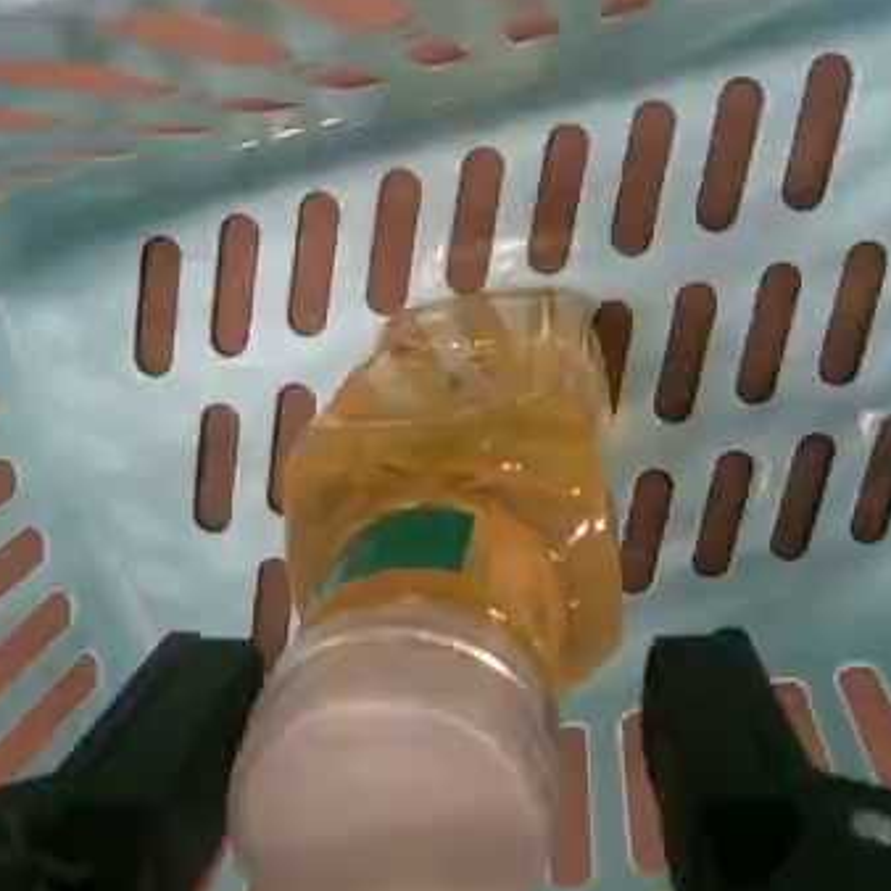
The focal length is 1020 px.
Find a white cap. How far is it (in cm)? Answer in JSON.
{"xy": [396, 765], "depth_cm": 11.4}
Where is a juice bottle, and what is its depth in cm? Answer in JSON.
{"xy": [507, 486], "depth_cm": 17.0}
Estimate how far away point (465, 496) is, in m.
0.167
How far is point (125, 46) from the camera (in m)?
0.120
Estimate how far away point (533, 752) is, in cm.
11.8
